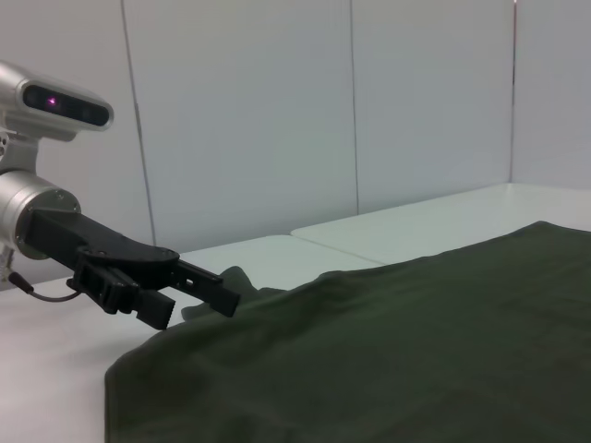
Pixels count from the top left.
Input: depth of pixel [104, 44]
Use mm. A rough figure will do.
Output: 824
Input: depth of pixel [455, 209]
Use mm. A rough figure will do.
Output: 1051
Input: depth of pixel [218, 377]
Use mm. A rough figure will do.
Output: 451
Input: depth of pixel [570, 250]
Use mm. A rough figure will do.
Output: 741
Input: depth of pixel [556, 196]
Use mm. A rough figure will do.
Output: 1114
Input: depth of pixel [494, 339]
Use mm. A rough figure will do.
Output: 497
